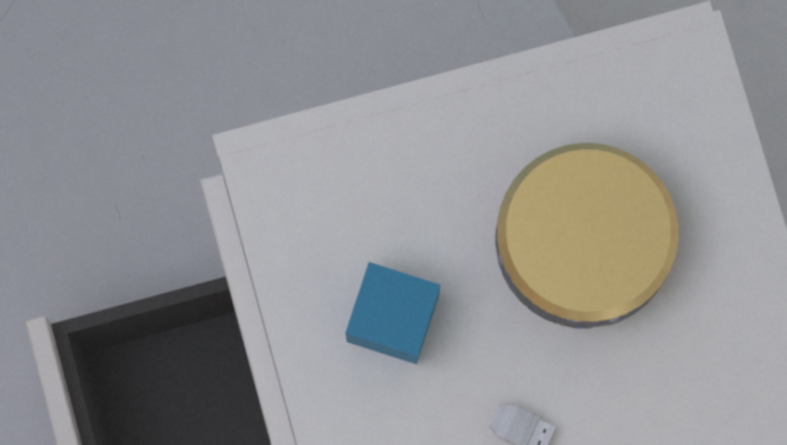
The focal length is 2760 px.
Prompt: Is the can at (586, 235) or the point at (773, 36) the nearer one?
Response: the can at (586, 235)

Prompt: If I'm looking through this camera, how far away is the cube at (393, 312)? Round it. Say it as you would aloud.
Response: four feet

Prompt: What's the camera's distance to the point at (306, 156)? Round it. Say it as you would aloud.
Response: four feet

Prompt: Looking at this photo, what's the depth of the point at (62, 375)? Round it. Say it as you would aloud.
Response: five feet

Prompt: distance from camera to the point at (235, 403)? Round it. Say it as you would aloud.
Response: six feet

